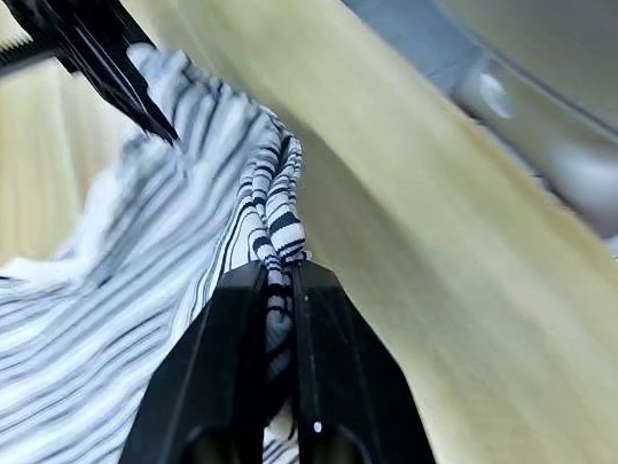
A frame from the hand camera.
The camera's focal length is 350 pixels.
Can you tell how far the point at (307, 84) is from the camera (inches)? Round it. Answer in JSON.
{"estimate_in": 9}
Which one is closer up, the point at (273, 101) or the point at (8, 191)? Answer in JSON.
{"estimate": "point at (273, 101)"}
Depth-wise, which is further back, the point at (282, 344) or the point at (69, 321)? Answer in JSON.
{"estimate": "point at (69, 321)"}
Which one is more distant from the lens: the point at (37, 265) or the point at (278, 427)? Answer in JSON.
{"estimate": "point at (37, 265)"}
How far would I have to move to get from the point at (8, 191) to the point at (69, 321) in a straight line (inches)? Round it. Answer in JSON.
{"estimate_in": 7}
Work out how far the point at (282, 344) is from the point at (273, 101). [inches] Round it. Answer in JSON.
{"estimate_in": 8}
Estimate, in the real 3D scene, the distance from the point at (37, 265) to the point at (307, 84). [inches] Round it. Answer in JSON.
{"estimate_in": 9}
